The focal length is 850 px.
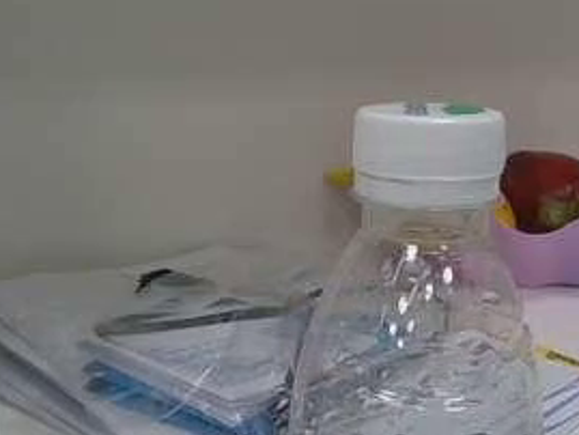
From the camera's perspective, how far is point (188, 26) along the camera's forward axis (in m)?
0.60

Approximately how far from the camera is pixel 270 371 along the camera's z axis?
0.38 metres

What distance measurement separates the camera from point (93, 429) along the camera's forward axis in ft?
1.29

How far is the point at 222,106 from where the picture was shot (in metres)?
0.62

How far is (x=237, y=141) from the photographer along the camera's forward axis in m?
0.64

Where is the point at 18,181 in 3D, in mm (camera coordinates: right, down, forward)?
(-176, -22, 564)

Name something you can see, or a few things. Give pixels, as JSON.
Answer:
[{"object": "clear plastic bottle", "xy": [416, 371]}]

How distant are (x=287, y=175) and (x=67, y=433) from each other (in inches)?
12.53

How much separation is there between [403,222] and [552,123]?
674 millimetres

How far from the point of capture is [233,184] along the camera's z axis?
0.64m

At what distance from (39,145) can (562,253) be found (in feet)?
1.18

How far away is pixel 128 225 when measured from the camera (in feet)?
1.99

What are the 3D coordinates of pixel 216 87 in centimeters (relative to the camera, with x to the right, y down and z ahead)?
(-5.2, -9.3, 61.8)

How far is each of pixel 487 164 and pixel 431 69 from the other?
1.836 feet

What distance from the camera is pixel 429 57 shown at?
708 mm
